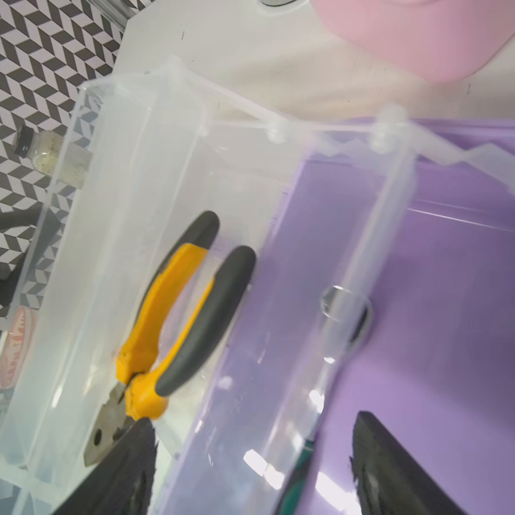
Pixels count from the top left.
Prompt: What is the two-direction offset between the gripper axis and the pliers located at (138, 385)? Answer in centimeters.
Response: left by 5 centimeters, down by 3 centimeters

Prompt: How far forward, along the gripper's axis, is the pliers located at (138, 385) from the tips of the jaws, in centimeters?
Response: 4 centimeters

